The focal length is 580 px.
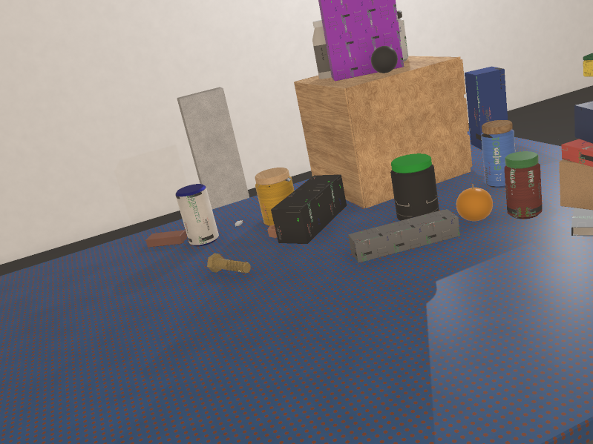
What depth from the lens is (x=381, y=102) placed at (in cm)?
121.1

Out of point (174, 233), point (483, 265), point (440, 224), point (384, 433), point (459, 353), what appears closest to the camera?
point (384, 433)

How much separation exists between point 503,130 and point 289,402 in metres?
0.75

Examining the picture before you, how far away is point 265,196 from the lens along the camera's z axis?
48.70 inches

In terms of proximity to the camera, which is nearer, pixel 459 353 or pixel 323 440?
pixel 323 440

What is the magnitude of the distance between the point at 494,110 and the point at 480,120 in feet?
0.14

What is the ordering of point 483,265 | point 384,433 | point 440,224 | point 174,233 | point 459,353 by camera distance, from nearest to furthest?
point 384,433 → point 459,353 → point 483,265 → point 440,224 → point 174,233

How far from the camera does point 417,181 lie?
1094 millimetres

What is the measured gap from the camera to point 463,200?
1071mm

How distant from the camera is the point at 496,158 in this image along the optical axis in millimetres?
1194

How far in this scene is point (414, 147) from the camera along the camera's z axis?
4.174 ft

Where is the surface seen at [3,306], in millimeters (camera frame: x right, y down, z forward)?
(-584, 168, 1158)

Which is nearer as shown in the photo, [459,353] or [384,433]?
[384,433]

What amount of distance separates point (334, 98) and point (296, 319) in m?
0.54

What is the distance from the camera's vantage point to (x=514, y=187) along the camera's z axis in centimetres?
103.9

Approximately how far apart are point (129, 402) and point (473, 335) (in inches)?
18.30

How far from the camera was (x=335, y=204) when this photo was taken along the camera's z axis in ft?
4.10

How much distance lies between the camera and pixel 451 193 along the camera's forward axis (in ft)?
4.08

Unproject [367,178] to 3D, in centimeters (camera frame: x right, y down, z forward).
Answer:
(15.3, -9.4, 124.6)

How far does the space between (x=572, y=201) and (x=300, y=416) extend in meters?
0.64

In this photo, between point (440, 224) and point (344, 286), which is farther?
point (440, 224)

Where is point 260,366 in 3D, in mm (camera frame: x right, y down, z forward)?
(-49, 198, 794)

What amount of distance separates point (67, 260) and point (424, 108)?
871 millimetres
